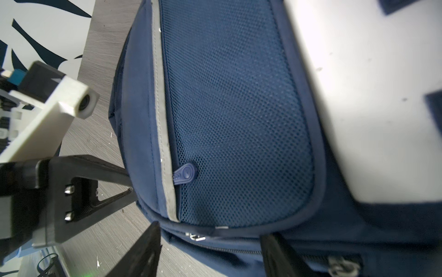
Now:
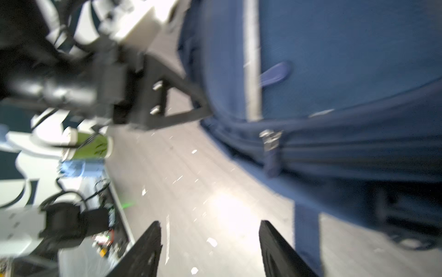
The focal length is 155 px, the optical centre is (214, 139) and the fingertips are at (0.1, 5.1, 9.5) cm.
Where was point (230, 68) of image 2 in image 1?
[148, 159]
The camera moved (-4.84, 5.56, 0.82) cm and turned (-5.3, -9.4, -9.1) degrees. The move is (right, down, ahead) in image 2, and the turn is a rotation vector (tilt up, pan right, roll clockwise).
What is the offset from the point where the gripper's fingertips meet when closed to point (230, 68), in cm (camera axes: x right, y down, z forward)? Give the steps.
Same point in image 1: (148, 159)
Lens distortion: small, but non-square pixels can throw off triangulation
Depth ≈ 14.4 cm
Right of the camera ≈ 1.4 cm
Down from the camera ≈ -6.1 cm
From the fingertips = (right, down, depth) - fingertips = (1.4, -6.1, 14.4) - (0.1, 5.1, 9.5) = (1.3, -11.2, 4.9) cm
If I closed now, would that point be between the fingertips? no
